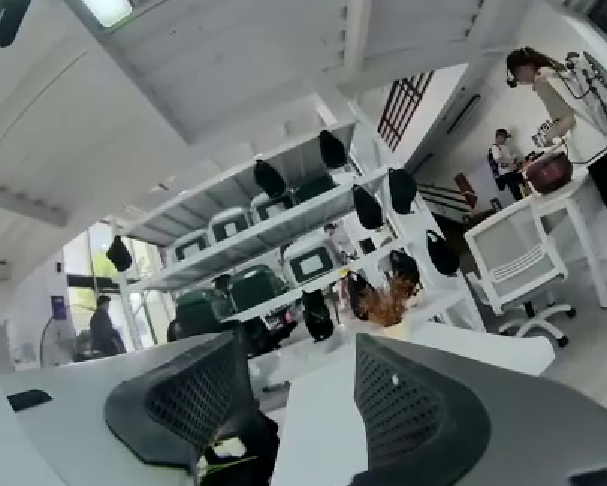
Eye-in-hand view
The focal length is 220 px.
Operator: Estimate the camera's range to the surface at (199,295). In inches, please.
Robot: 52.6
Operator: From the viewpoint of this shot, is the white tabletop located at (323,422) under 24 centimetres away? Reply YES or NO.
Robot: NO.
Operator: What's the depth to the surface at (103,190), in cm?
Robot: 201.2
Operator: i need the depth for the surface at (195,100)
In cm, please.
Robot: 173.4
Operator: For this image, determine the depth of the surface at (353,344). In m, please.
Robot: 1.162
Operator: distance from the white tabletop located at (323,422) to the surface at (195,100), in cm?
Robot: 242.2
